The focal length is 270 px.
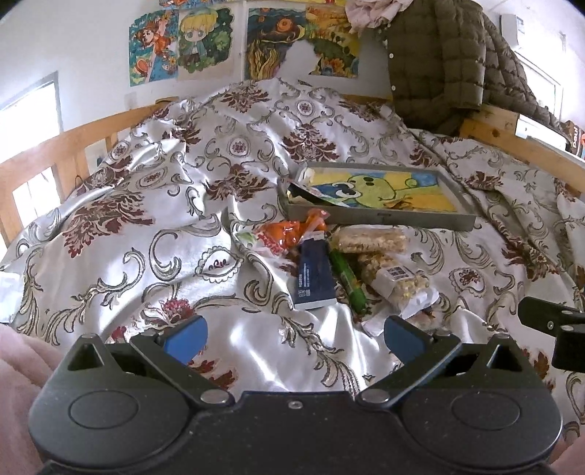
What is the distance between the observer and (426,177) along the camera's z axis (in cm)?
62.0

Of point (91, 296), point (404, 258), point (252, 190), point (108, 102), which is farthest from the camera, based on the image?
point (108, 102)

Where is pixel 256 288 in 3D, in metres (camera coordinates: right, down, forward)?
(-0.045, 0.041, 0.306)

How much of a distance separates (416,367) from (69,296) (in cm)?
30.5

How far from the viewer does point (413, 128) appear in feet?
2.74

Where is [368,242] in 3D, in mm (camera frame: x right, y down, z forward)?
(94, -12, 349)

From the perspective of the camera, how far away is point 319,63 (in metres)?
1.03

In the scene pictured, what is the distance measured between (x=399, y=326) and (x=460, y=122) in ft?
3.06

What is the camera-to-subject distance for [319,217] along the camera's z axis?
0.41 metres

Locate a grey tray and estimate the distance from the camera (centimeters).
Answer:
(402, 219), 43.7 centimeters

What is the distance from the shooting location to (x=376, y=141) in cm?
74.4

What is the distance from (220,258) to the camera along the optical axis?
334 millimetres

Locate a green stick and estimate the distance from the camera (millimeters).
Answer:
(347, 279), 334 millimeters

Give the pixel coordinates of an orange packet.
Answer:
(288, 234)

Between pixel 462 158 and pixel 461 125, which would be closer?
pixel 462 158

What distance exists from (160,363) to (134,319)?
18.1 centimetres

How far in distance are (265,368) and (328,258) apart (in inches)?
7.28

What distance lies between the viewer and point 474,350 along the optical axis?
7.6 centimetres

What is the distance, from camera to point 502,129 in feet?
1.91

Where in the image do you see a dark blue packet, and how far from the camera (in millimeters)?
(314, 275), 327 millimeters

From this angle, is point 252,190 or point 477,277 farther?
point 252,190
